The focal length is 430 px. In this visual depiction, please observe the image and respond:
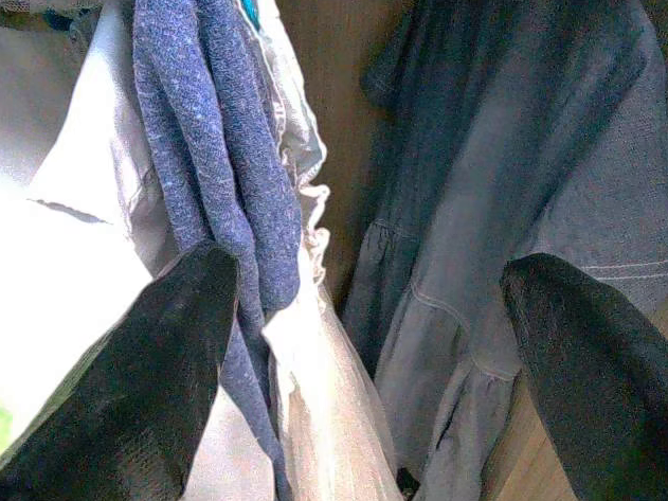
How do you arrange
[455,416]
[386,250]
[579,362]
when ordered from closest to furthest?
[579,362] < [455,416] < [386,250]

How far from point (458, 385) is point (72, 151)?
1.109 ft

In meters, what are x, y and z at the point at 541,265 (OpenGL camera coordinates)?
(0.043, -0.003, -0.090)

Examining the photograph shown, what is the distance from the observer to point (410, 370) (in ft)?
1.286

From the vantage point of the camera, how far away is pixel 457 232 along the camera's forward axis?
32.5cm

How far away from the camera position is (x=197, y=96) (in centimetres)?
10.0

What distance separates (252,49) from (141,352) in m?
0.086

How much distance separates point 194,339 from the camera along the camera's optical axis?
0.072 meters

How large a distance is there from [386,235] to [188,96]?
1.234 feet

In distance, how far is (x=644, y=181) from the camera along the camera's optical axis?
0.639 feet

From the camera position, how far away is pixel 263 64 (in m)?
0.117

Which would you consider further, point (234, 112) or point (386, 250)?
point (386, 250)

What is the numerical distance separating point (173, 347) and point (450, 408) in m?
0.352

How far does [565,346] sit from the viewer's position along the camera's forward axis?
0.253 ft

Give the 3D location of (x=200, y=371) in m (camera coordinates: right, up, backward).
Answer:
(-0.024, -0.021, -0.076)

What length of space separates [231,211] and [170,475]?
0.065 m

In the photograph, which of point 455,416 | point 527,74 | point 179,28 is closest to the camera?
point 179,28

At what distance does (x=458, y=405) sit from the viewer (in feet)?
1.203

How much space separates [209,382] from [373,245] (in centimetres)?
40.6

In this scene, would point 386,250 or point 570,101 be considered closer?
point 570,101

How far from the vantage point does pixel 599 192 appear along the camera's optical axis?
20.7cm

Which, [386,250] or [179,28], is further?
[386,250]

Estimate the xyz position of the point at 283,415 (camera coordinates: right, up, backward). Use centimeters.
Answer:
(-2.2, -7.1, -18.5)
